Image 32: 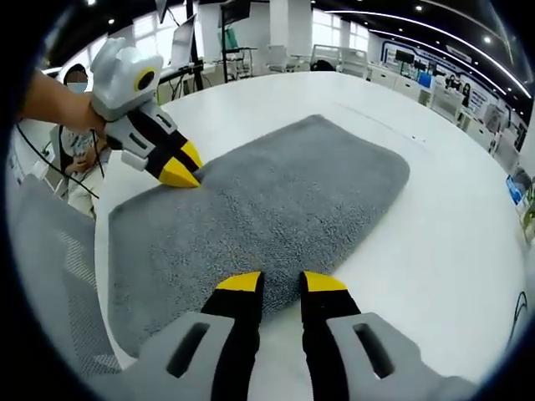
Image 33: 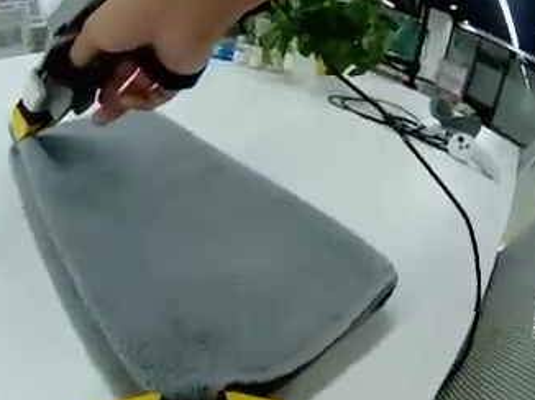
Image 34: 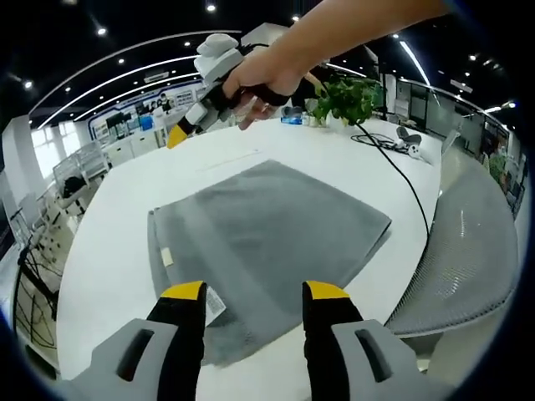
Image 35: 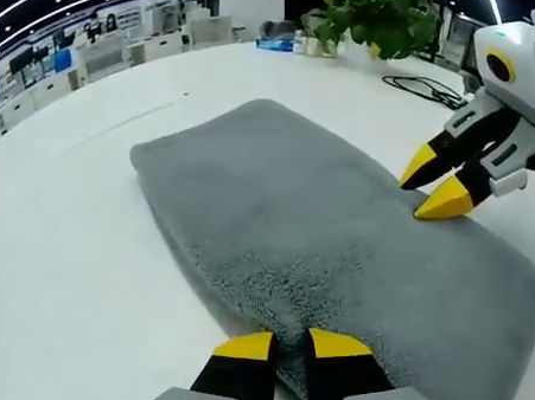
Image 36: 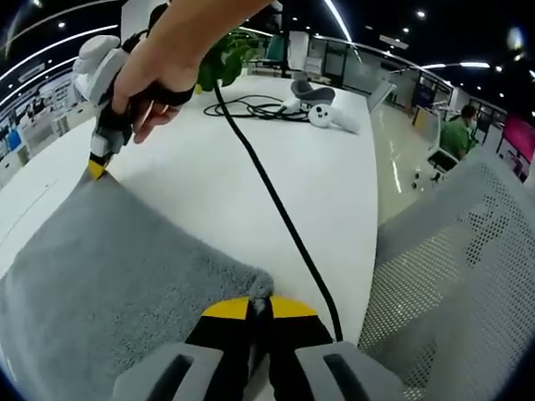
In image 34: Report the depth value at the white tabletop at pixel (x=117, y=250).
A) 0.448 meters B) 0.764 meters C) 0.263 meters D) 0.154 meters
C)
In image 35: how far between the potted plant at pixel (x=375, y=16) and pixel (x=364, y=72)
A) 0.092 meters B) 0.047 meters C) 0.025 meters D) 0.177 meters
D)
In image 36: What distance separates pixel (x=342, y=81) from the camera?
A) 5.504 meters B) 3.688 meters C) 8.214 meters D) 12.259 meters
A)
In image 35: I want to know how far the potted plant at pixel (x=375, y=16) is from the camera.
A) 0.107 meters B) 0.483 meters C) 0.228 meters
B)
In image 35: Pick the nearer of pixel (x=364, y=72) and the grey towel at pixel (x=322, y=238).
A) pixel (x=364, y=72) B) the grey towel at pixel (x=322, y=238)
B)
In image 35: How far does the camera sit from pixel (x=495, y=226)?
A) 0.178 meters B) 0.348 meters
A)
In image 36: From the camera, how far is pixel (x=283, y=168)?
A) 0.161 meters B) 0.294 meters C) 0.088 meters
B)
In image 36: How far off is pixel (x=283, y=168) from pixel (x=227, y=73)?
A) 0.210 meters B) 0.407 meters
B)
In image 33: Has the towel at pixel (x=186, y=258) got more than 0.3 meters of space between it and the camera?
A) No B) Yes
A)
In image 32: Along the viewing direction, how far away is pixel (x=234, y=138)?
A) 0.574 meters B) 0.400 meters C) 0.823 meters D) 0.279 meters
D)
